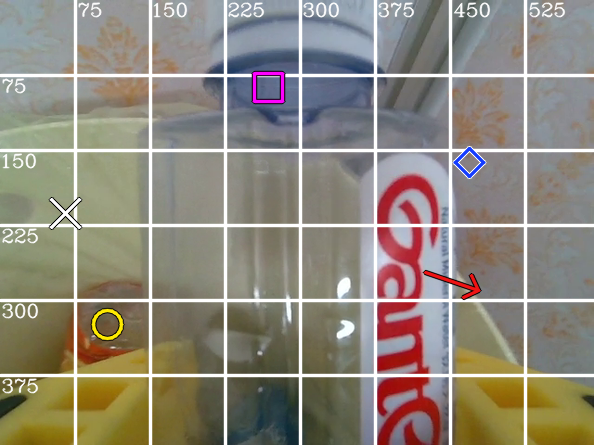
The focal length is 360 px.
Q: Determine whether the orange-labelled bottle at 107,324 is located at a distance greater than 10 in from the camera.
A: no
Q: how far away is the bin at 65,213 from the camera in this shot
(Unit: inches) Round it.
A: approx. 7 in
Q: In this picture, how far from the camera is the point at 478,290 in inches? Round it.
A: approx. 12 in
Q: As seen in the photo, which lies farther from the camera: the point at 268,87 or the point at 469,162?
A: the point at 469,162
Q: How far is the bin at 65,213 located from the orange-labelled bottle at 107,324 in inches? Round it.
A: approx. 3 in
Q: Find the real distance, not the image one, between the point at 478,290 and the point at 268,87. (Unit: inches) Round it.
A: approx. 11 in
